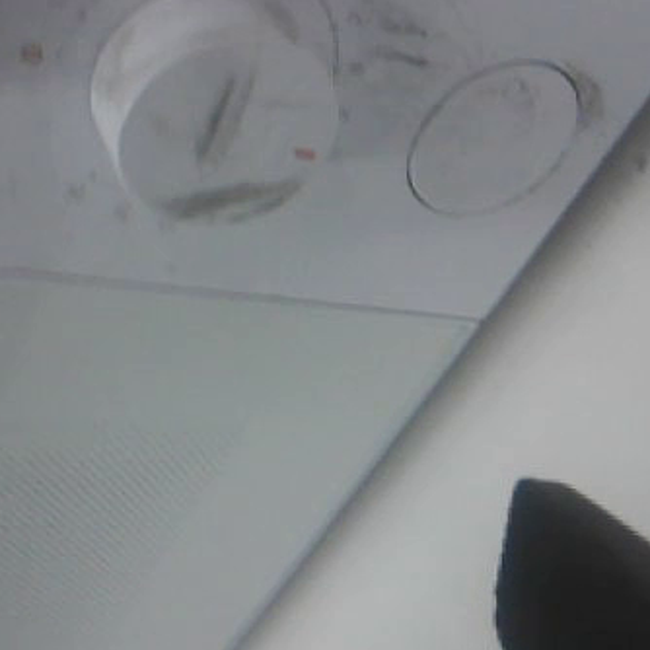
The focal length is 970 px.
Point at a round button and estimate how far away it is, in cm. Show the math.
Pixel: (491, 137)
Opposite edges: (428, 205), (562, 72)
Size in pixels = √((562 − 428)² + (205 − 72)²) = 189 px
Actual size ≈ 3.4 cm
Depth = focal length × actual size ÷ size in pixels = 970 × 3.4 ÷ 189 = 17.4 cm
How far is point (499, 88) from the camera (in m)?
0.18
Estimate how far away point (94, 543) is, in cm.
24.9
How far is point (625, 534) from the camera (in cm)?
10.2
